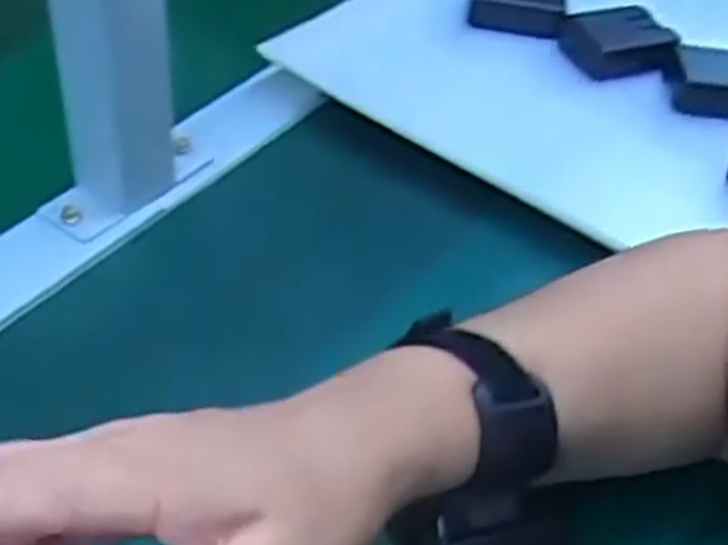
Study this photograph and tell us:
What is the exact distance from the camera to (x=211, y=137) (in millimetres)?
558

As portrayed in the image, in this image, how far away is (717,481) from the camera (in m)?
0.413

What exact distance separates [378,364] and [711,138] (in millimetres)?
404

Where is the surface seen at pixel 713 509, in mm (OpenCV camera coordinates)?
(140, 96, 408)

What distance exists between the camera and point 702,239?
40.3 centimetres

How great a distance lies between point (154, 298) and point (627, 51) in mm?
316

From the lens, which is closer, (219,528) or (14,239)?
(219,528)

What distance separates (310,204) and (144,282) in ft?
0.327

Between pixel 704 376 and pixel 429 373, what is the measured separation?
112 millimetres

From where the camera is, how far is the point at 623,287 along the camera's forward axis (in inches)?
14.77

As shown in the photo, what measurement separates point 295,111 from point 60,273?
6.94 inches

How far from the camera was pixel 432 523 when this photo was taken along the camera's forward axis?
0.327m

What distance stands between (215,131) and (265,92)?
4.6 centimetres

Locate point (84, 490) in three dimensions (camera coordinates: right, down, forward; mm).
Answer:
(-66, 52, 228)

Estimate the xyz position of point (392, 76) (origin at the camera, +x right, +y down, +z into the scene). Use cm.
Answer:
(1.9, -13.0, 64.5)

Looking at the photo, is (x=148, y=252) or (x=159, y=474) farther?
(x=148, y=252)

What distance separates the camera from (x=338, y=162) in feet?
1.741

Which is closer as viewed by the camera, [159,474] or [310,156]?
[159,474]

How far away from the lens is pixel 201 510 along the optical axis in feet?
0.778

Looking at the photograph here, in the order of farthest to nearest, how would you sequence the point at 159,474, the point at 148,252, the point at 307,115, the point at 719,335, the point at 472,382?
the point at 307,115 > the point at 148,252 > the point at 719,335 > the point at 472,382 > the point at 159,474

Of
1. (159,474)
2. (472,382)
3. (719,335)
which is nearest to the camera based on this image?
(159,474)

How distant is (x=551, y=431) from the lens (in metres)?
0.323

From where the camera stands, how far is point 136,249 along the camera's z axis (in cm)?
49.4
